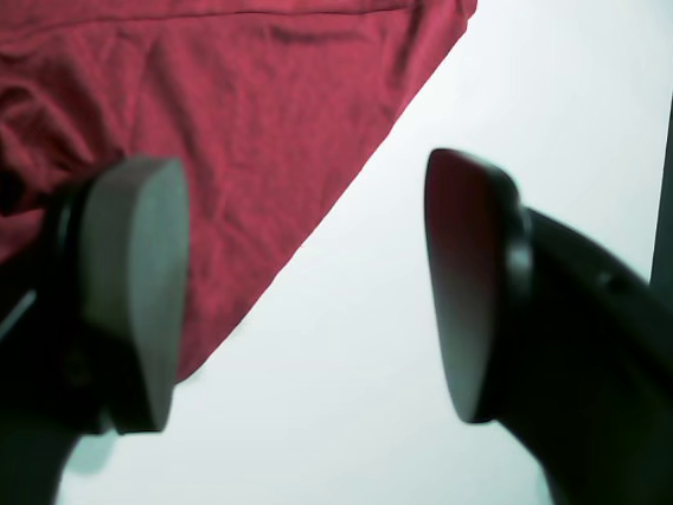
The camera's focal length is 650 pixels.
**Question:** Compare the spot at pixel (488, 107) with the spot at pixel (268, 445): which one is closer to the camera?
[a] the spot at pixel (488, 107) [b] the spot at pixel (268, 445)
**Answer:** b

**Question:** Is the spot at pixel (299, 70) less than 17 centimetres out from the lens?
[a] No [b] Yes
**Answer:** a

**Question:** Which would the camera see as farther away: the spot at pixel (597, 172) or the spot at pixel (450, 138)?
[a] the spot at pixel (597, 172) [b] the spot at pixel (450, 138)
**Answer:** a

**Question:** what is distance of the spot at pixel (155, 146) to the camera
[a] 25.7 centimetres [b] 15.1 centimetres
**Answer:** a

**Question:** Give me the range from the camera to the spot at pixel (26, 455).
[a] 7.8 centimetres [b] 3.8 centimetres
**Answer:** a

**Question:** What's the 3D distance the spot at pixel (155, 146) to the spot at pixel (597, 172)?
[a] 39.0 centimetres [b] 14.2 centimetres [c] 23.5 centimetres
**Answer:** a

